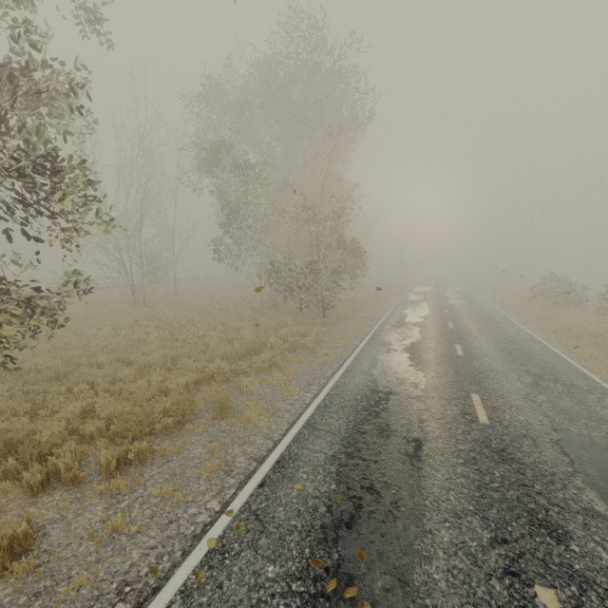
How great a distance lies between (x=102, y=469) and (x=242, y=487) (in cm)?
237

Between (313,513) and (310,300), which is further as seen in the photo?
(310,300)

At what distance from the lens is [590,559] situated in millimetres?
3451

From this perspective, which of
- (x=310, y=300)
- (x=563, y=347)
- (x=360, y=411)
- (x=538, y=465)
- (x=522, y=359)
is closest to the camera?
(x=538, y=465)

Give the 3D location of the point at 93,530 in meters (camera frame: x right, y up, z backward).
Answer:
(-2.82, -3.03, -4.07)

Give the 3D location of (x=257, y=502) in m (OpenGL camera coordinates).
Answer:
(-0.66, -2.84, -4.35)

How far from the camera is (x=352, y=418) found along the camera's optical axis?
6598 millimetres

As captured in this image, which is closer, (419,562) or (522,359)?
(419,562)

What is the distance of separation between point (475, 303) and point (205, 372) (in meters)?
23.4

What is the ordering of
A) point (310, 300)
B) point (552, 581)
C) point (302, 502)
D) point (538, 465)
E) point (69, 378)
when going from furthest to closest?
point (310, 300), point (69, 378), point (538, 465), point (302, 502), point (552, 581)

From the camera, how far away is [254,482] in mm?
4766

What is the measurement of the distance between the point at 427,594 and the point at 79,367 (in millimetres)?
11045

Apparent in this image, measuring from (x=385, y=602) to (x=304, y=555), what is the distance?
3.12ft

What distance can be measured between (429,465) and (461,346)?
27.1 ft

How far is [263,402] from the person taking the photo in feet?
24.2

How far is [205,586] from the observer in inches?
127

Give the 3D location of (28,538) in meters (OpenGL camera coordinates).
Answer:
(-3.45, -2.94, -3.81)

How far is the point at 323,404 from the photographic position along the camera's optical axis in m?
7.35

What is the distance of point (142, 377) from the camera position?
9492mm

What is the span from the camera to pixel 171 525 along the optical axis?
13.6ft
